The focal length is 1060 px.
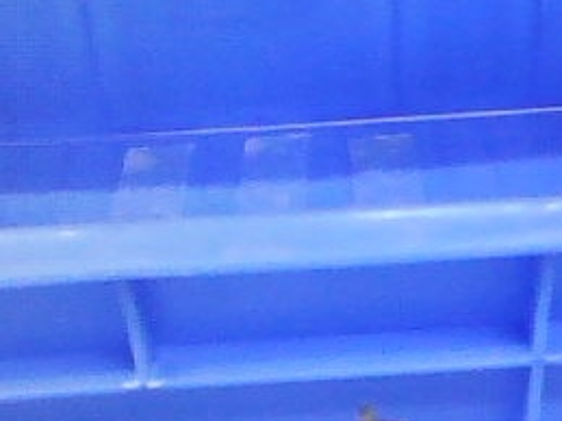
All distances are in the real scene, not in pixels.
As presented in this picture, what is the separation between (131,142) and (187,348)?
30.4cm

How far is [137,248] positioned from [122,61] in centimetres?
30.4

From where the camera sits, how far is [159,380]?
0.178 meters

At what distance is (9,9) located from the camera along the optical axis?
445 mm

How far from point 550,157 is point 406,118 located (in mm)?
67

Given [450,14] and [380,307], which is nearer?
[380,307]

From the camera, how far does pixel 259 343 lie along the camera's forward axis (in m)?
0.177

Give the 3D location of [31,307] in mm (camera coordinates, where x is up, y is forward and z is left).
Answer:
(-15, 172, 39)

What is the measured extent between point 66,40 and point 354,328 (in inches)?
12.11

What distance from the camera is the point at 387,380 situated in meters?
0.181

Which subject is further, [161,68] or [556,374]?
[161,68]

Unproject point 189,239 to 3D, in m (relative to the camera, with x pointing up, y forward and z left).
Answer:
(-0.005, 0.164, 0.014)

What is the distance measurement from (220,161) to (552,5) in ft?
0.509

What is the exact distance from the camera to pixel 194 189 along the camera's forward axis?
1.455ft

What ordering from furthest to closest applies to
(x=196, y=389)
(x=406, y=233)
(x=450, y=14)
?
(x=450, y=14) → (x=196, y=389) → (x=406, y=233)

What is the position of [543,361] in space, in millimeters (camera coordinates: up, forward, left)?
(-25, 174, -44)

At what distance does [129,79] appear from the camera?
0.461 meters

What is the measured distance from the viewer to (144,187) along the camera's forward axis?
44.8cm

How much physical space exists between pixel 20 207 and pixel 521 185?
20.5 cm

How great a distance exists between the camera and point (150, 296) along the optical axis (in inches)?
6.70

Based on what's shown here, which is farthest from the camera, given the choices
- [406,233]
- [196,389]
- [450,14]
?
[450,14]

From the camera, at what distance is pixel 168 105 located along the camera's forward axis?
0.468 metres
